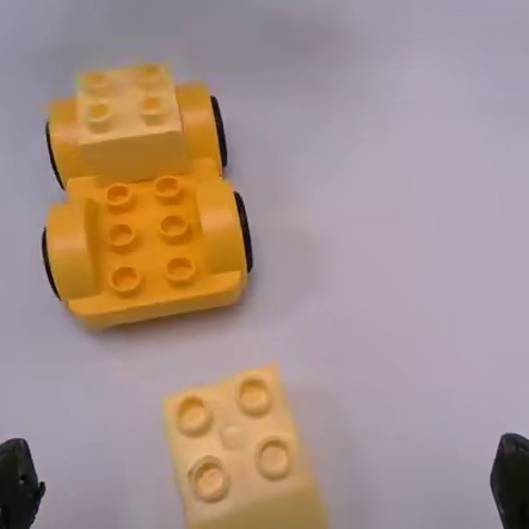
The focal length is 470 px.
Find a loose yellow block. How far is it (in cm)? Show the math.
Position in the image: (252, 506)
Edges: (180, 493), (309, 461)
Span in the image = √((309 - 180)² + (493 - 461)²) = 133 px
Physical span ≈ 3.2 cm
Depth = focal length × physical span / span in the image = 470 × 3.2 / 133 = 11.3 cm
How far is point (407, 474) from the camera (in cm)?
13.2
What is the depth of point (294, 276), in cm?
16.4
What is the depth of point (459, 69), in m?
0.22
